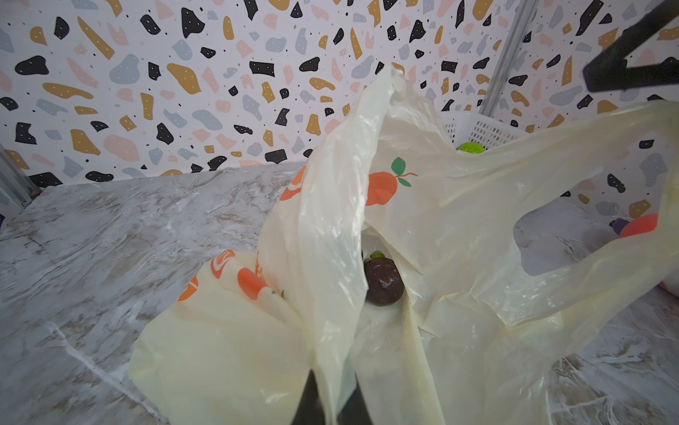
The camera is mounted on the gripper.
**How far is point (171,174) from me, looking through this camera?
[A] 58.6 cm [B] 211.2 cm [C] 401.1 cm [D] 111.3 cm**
A

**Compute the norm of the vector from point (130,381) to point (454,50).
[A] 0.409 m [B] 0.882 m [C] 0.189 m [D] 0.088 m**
B

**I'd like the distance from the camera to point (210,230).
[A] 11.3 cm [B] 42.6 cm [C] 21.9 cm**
B

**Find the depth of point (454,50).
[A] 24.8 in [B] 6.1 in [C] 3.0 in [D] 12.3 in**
A

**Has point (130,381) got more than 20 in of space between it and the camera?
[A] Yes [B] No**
B

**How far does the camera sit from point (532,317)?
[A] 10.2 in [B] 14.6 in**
A

